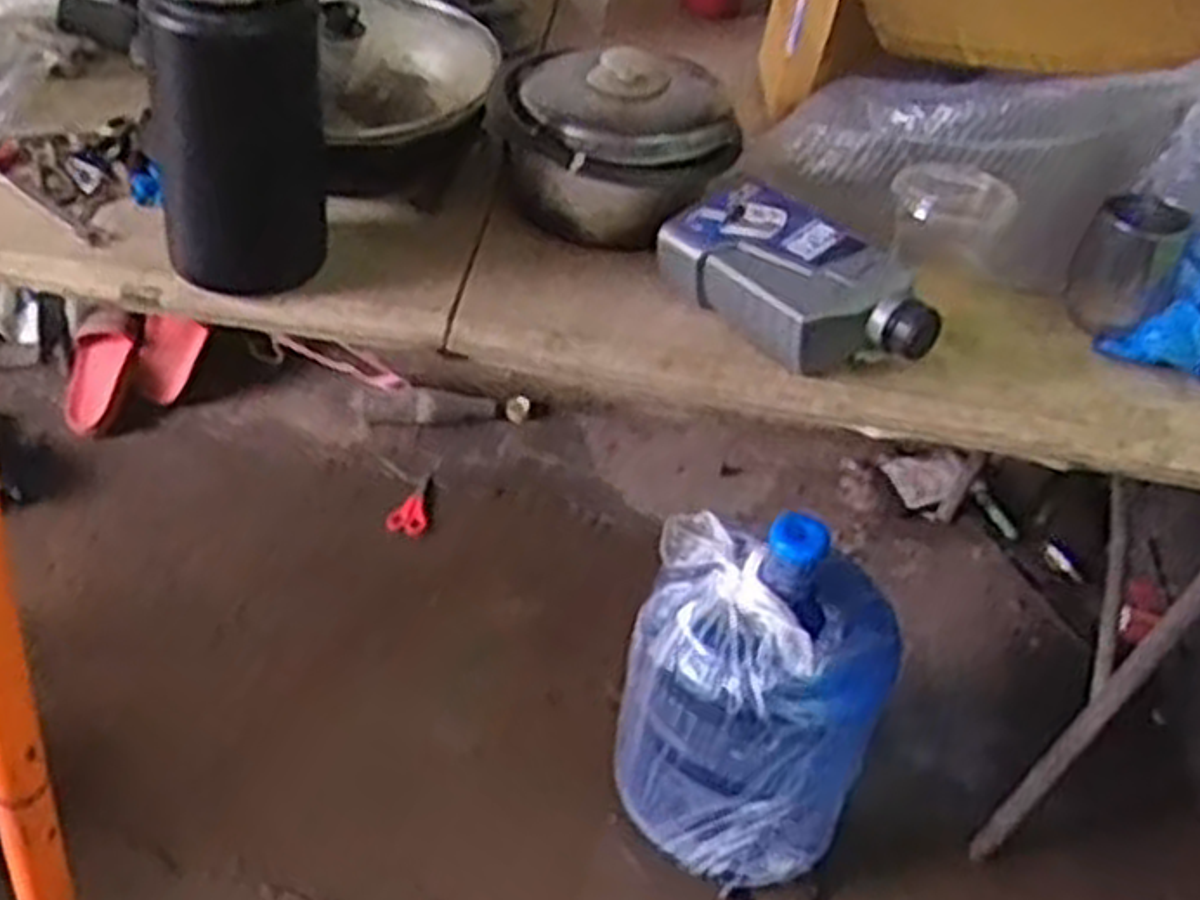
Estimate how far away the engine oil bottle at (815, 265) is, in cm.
101.9
